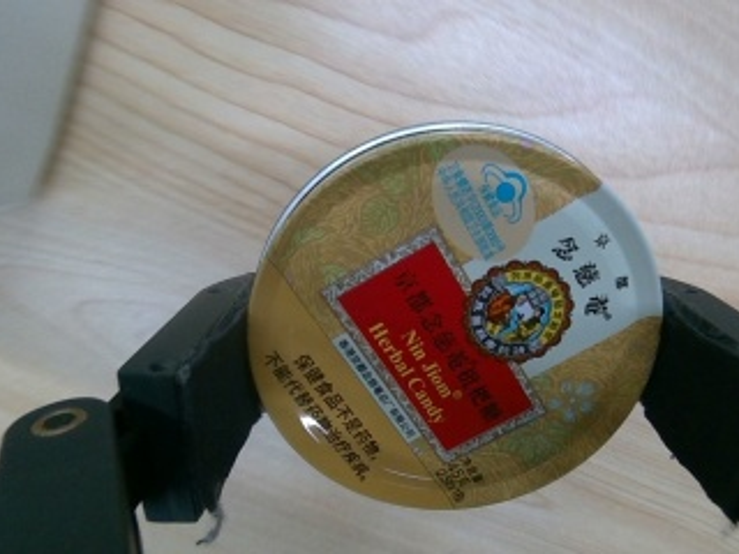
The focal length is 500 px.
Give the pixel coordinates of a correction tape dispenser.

I don't see a correction tape dispenser.

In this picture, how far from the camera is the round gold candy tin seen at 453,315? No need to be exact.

Approximately 80 millimetres

